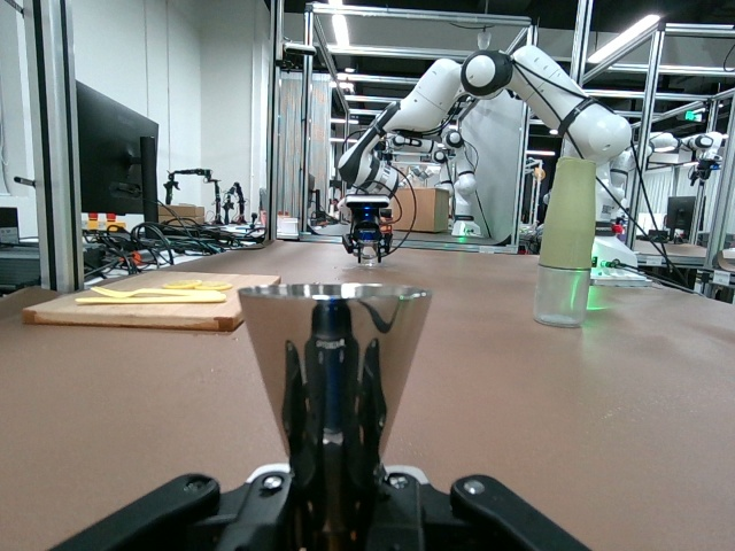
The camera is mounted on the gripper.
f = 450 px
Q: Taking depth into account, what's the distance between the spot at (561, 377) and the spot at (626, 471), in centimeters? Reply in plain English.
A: A straight line from the spot at (561, 377) to the spot at (626, 471) would be 16.2cm long.
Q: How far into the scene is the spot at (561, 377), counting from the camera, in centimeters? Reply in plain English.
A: The range from the camera to the spot at (561, 377) is 42.4cm.
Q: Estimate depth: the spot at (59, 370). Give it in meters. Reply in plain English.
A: Along the camera's viewing axis, the spot at (59, 370) is 0.375m out.
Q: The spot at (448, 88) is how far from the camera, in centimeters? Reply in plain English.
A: The camera is separated from the spot at (448, 88) by 114.6cm.
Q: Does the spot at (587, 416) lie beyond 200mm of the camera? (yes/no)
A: Yes.
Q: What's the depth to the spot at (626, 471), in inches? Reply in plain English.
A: The camera is separated from the spot at (626, 471) by 10.5in.
